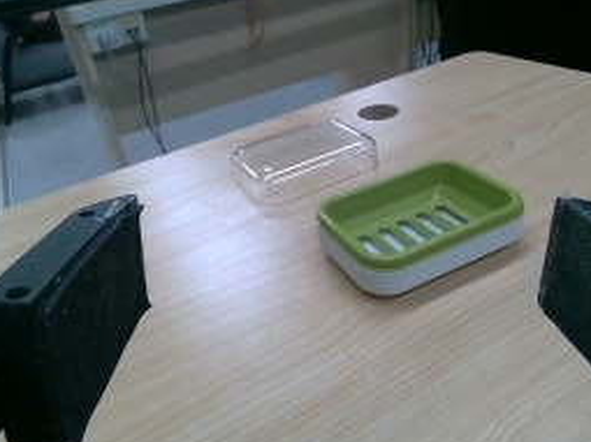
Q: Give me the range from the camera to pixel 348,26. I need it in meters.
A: Approx. 1.679 m.
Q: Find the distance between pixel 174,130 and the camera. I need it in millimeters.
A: Approx. 1586 mm.
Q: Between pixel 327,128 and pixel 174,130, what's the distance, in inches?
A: Approx. 44.9 in.
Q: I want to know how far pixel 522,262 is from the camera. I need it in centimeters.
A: Approx. 34.8 cm.
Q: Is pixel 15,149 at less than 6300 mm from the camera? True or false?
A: True.
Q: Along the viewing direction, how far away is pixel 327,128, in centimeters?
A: Approx. 54.2 cm.
